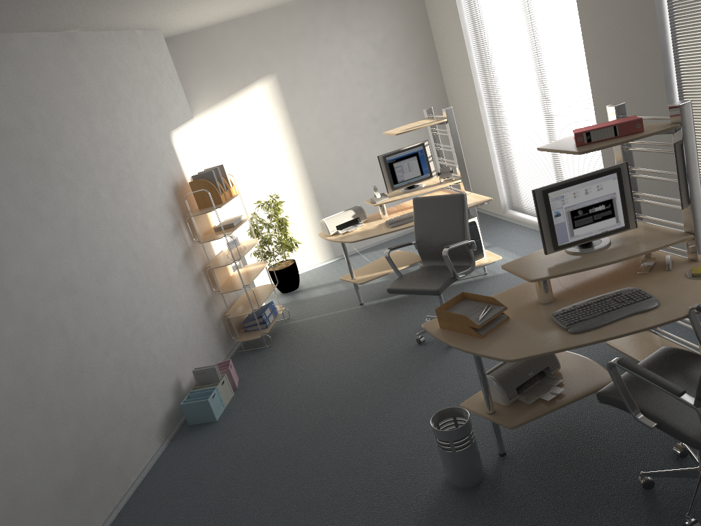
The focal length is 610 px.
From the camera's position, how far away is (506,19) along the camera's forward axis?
18.9 feet

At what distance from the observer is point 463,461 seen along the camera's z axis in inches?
123

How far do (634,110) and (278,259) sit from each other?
3827mm

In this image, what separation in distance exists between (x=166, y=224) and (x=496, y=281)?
9.72 feet

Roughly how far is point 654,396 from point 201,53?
577cm

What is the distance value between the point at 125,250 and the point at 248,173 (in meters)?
2.74

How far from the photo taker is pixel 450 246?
440cm

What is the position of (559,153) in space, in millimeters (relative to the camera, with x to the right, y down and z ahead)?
(1979, -1033, 5745)

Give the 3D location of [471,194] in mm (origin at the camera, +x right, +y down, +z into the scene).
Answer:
(1149, -654, 5773)

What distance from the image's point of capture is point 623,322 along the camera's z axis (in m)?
2.85

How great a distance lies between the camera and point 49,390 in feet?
11.8

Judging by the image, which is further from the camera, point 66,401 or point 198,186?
point 198,186

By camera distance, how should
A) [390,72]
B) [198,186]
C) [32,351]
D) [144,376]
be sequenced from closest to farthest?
[32,351] → [144,376] → [198,186] → [390,72]

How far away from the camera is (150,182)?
507 centimetres

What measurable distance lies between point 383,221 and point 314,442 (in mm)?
2439

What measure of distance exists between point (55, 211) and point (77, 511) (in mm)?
1864

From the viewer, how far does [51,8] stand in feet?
11.7

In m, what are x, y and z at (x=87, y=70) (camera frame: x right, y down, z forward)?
(-1.98, -1.45, 4.57)

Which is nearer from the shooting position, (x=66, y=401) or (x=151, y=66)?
(x=66, y=401)

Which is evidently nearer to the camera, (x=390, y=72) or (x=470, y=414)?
(x=470, y=414)

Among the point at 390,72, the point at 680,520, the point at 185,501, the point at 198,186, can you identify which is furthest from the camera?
the point at 390,72

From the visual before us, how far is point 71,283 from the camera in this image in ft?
13.0

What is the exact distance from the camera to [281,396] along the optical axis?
4693 mm
